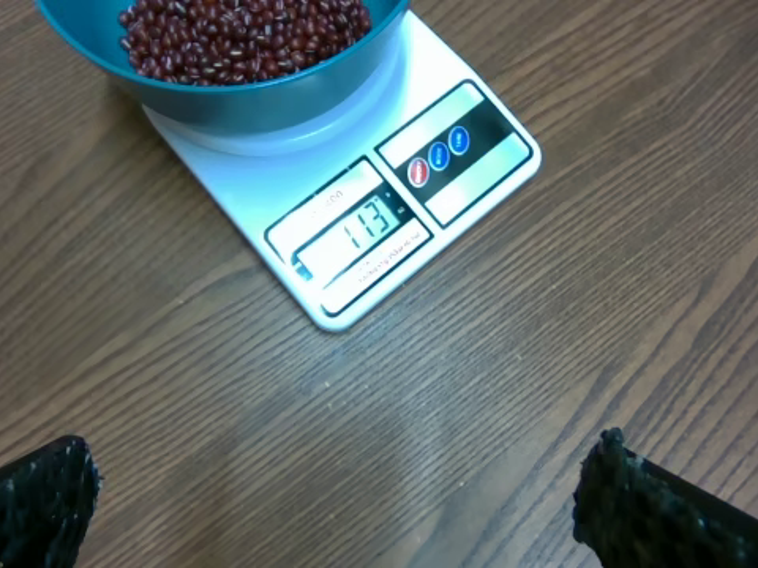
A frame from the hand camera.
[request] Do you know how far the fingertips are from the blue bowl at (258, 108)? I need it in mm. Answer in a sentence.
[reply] The gap from the gripper tips to the blue bowl at (258, 108) is around 151 mm.
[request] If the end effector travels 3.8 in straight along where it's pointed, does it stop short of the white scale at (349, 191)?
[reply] yes
